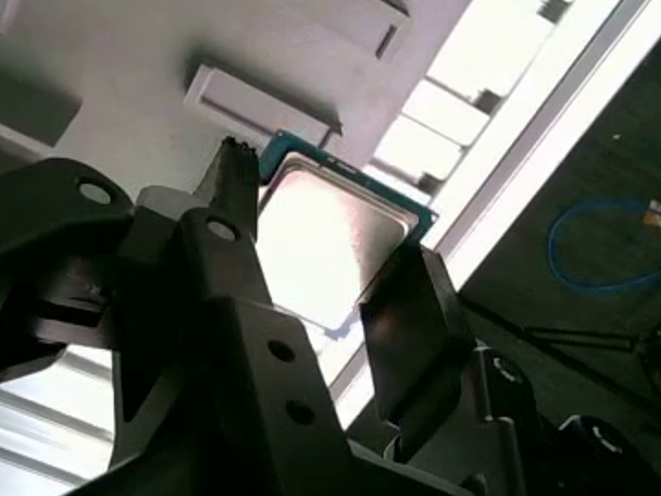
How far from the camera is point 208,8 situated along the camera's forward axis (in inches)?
10.16

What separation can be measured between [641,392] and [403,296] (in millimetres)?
1369

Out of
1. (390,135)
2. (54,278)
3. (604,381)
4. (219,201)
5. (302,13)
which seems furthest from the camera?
(604,381)

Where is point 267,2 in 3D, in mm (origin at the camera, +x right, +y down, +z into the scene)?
(-23, -86, 258)

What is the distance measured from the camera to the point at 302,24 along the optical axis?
26.3 cm

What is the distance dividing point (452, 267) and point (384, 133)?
0.242 feet

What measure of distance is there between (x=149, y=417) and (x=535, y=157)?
23.8cm

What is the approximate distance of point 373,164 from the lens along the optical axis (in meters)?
0.302

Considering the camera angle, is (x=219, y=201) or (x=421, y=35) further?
(x=421, y=35)

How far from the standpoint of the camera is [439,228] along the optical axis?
1.041 ft

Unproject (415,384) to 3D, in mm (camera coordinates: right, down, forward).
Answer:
(16, 25, 135)

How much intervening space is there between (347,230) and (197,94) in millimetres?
132

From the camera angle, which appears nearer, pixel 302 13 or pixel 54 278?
pixel 54 278

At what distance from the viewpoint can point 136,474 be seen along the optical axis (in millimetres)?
73

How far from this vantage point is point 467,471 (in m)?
0.103

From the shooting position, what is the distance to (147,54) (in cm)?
26.5

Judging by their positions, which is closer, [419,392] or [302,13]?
[419,392]

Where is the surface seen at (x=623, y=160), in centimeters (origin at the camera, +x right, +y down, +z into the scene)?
(48.4, -14.3, 125.4)

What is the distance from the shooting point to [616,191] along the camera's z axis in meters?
1.282

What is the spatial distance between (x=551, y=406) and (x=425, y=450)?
1.489 m

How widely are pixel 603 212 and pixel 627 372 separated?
12.41 inches

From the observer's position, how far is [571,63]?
286 millimetres

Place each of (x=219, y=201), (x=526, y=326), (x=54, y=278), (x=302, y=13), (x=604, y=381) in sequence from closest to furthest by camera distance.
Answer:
(x=54, y=278), (x=219, y=201), (x=302, y=13), (x=604, y=381), (x=526, y=326)
